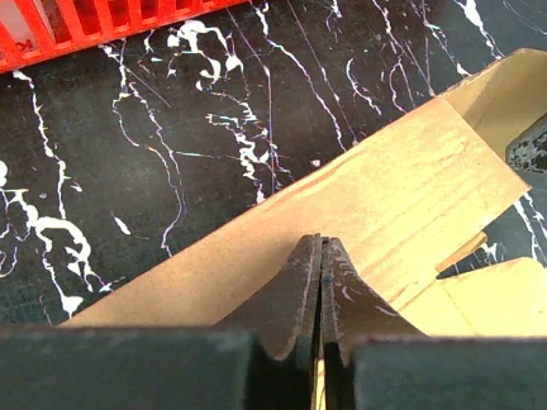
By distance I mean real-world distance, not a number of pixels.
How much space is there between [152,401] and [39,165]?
0.234 meters

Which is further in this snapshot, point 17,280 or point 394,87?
point 394,87

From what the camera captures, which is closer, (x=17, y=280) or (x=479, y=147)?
(x=479, y=147)

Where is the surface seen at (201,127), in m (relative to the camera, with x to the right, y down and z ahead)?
(-0.037, -0.041, 0.261)

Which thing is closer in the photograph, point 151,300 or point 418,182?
point 151,300

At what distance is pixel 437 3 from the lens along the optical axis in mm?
320

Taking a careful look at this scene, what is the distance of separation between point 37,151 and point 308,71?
14.6 centimetres

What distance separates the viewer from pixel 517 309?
24.7 centimetres

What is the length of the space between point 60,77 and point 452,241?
207mm

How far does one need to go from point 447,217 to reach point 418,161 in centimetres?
2.2

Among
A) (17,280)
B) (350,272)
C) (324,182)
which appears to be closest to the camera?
(350,272)

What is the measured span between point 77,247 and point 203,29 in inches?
5.37

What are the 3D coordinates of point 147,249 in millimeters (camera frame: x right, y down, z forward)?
(-58, 21, 236)

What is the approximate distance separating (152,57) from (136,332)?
0.256m

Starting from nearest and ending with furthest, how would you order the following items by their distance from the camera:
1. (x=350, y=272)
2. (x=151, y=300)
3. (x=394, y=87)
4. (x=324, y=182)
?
(x=350, y=272) < (x=151, y=300) < (x=324, y=182) < (x=394, y=87)

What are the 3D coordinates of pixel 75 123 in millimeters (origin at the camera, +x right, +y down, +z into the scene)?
(-96, -40, 250)

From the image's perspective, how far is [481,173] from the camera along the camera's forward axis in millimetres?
169

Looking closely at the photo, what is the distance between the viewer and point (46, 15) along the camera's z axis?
0.226m

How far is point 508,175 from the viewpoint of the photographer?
0.558 feet

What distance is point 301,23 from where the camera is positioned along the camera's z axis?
0.294m

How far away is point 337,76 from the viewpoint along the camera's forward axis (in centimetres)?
28.6

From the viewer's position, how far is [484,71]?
0.638 feet

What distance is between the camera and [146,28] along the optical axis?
25.7cm
